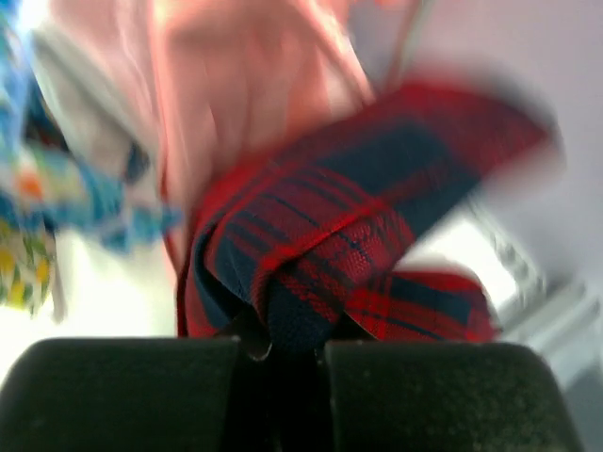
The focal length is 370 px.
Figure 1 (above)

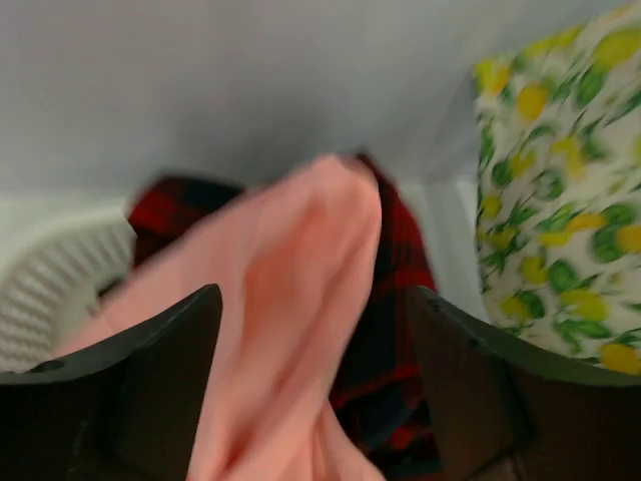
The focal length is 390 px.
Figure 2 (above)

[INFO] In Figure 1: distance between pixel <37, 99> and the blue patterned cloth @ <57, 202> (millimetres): 60
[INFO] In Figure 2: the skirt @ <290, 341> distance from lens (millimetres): 201
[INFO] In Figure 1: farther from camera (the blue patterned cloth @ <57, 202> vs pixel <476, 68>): pixel <476, 68>
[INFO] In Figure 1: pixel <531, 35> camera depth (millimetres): 468
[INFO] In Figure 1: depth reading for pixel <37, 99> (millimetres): 201
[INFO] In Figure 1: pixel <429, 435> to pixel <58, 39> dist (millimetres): 230
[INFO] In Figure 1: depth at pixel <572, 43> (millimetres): 432
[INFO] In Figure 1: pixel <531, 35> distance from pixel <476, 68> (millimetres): 91
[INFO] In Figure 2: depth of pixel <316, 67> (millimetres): 262
